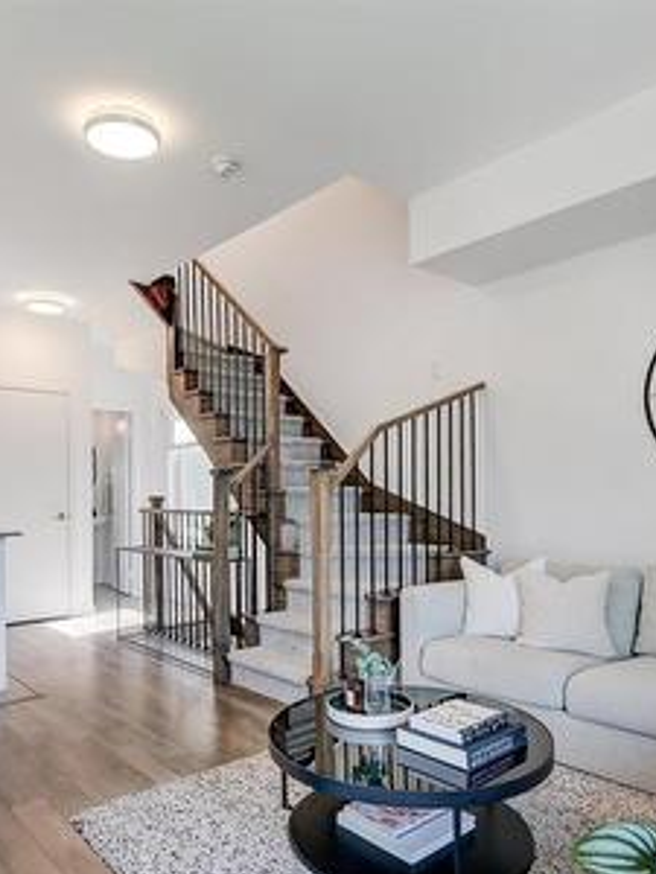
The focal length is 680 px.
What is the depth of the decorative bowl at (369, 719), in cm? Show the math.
Edges: (324, 707), (414, 710)
Real size: about 28.5 cm
Apparent size = sqrt((414 - 324)^2 + (710 - 707)^2) = 90 px
Distance from the camera = focal length * real size / apparent size = 680 * 28.5 / 90 = 215.3 cm
